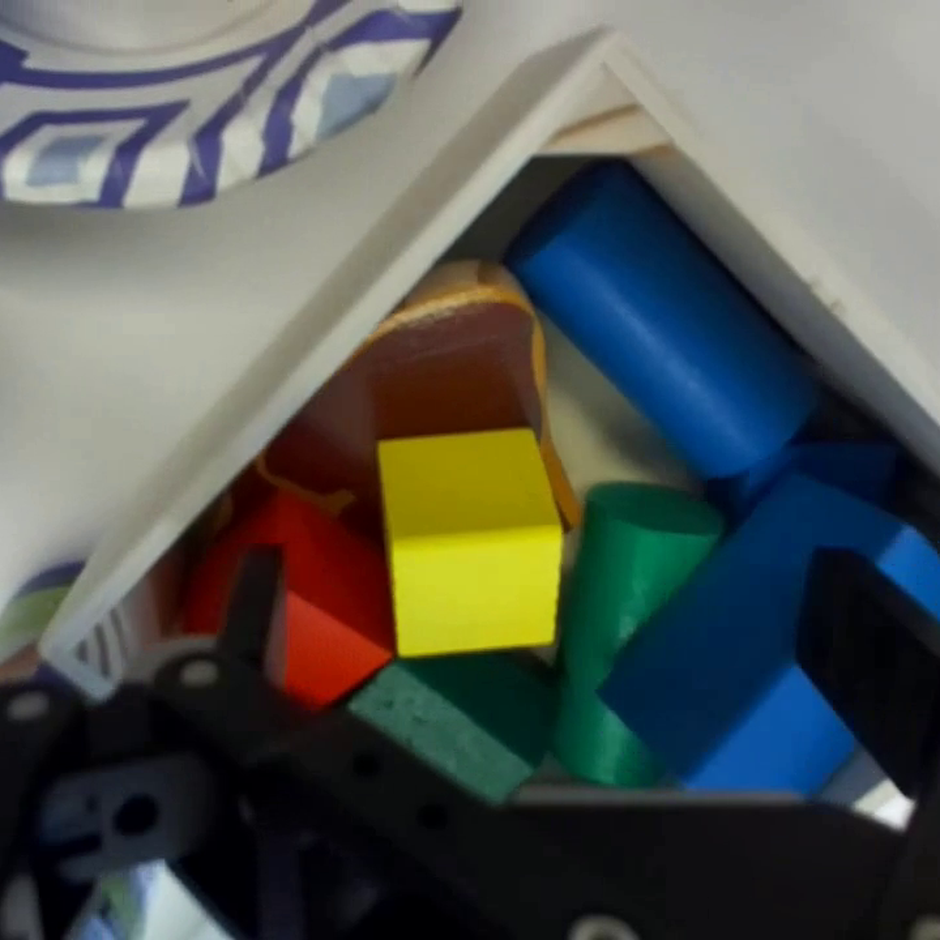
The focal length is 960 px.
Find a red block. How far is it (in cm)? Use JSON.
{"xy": [332, 648], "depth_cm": 17.9}
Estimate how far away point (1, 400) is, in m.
0.212
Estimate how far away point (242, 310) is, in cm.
20.6
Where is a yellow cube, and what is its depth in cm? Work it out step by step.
Position in the image: (465, 481)
Edges: (464, 434), (484, 650)
Span in the image = √((484 − 464)² + (650 − 434)²) = 217 px
Physical span ≈ 4.1 cm
Depth = focal length × physical span ÷ span in the image = 960 × 4.1 ÷ 217 = 18.1 cm
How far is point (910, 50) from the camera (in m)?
0.189
